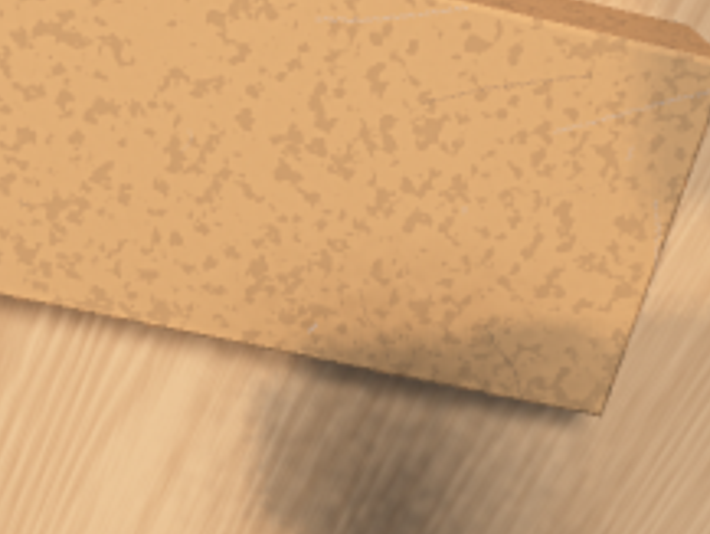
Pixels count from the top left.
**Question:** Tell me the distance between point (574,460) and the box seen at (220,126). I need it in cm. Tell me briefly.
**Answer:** 9.2 cm

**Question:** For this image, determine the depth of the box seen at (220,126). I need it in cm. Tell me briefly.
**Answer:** Approximately 17.7 cm.

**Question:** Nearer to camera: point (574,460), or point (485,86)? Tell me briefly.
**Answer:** The nearer one is point (485,86).

